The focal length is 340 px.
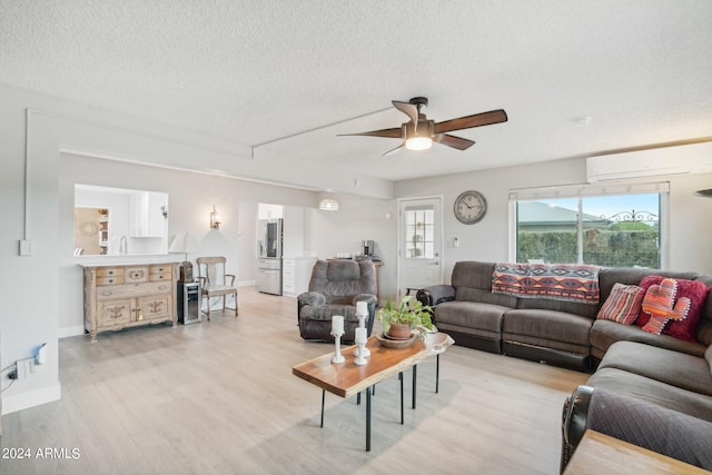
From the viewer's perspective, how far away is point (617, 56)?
2045mm

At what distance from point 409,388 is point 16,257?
129 inches

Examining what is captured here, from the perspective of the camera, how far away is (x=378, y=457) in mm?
2072

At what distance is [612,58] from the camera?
2.07m

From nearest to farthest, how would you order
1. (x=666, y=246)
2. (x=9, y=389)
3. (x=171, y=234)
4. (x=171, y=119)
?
(x=9, y=389) → (x=171, y=119) → (x=666, y=246) → (x=171, y=234)

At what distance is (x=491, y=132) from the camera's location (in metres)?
3.54

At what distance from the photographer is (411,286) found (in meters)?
6.22

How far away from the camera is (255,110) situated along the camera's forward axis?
299 centimetres

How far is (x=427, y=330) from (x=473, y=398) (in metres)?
0.69

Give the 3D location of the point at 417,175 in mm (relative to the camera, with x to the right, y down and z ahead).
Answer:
(1044, -1053, 5812)

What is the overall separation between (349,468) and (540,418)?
150 cm

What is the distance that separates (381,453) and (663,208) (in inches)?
172

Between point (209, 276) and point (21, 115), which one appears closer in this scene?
point (21, 115)

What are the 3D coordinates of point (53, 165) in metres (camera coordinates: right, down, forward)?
(-2.41, -0.58, 2.74)

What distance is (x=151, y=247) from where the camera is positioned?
5.55 m

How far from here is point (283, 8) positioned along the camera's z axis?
5.40 feet

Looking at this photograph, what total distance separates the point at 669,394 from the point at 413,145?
2191 mm

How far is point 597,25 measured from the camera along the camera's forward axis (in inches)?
68.8

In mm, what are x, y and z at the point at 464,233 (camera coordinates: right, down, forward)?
(1746, -72, 5535)

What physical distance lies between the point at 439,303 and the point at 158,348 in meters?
3.51

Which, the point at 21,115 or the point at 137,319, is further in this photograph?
the point at 137,319

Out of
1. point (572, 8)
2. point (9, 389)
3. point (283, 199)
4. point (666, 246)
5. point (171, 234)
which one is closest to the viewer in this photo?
point (572, 8)

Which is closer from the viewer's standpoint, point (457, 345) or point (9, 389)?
point (9, 389)
